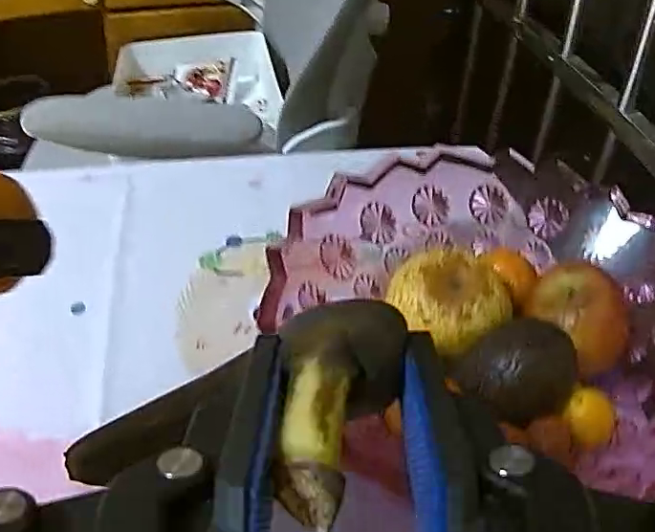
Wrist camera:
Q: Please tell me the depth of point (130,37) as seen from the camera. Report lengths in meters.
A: That's 1.084 m.
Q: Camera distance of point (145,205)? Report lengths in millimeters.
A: 444 mm.
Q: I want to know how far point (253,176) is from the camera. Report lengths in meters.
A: The depth is 0.479 m.
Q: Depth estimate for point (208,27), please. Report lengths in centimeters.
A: Its depth is about 109.4 cm.
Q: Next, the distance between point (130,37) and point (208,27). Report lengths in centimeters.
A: My estimate is 16.6 cm.
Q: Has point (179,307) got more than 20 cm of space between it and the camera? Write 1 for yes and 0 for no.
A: 1
